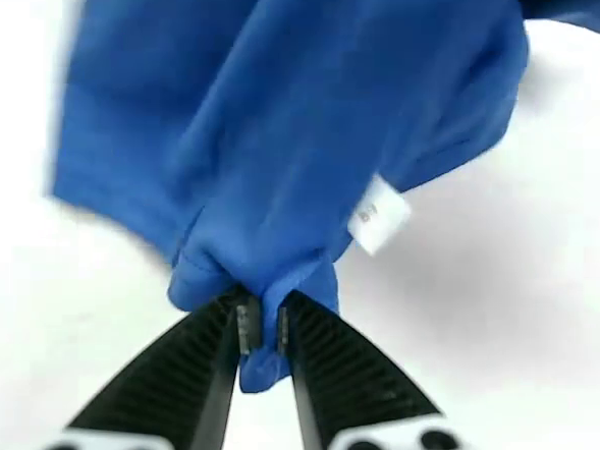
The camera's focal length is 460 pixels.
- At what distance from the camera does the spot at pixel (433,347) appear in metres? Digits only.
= 0.202
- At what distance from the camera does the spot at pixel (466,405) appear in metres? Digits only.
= 0.203
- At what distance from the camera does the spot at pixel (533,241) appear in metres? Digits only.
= 0.191
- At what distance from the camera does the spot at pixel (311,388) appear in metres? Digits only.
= 0.093
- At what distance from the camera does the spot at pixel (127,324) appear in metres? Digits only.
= 0.224
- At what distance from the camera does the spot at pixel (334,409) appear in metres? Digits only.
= 0.087
